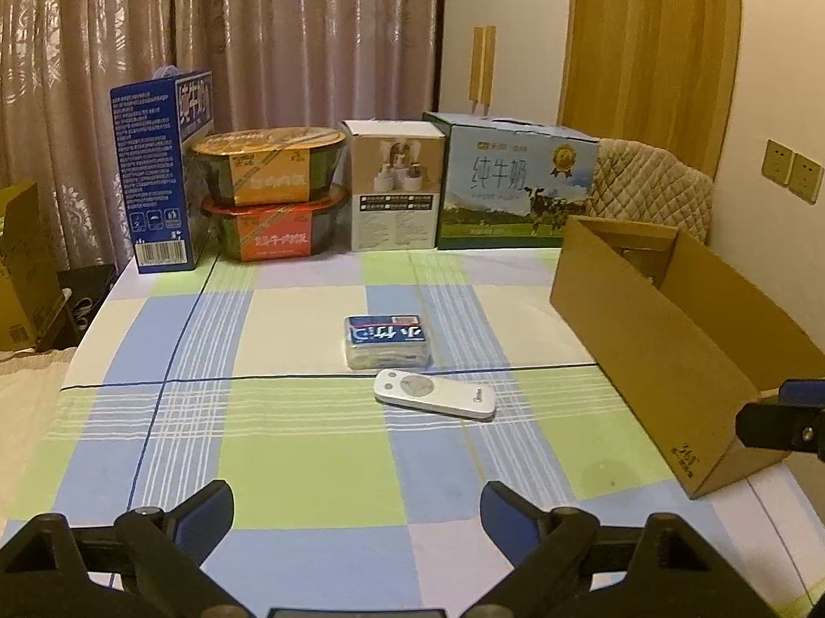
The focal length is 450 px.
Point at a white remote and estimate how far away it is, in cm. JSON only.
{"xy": [400, 388], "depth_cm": 41.8}
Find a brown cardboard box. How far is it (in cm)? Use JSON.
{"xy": [687, 339], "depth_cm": 31.7}
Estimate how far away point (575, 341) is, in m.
0.50
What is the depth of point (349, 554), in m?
0.30
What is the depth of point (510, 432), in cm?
39.3
